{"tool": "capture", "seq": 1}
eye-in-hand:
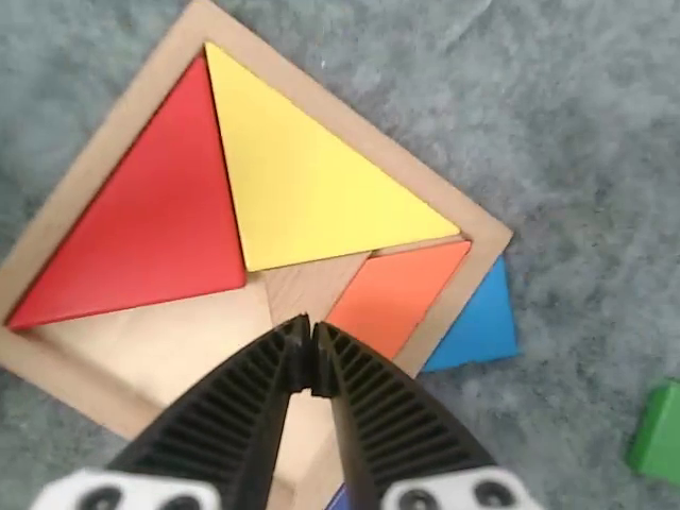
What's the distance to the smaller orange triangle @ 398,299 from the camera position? ~15.2 cm.
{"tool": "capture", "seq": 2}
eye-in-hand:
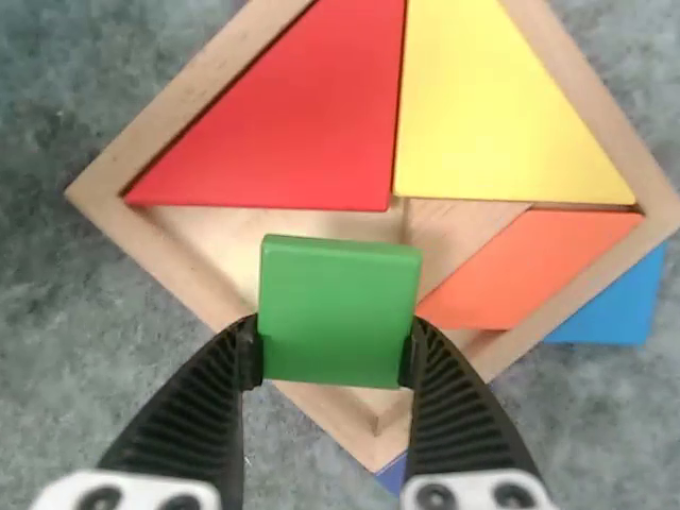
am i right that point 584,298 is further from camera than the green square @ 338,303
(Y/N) Y.
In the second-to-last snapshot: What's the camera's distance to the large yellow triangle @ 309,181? ~14.8 cm.
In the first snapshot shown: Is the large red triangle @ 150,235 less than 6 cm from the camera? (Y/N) N.
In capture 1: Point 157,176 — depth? ~14.2 cm.
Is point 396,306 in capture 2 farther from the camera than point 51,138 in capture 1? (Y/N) N.
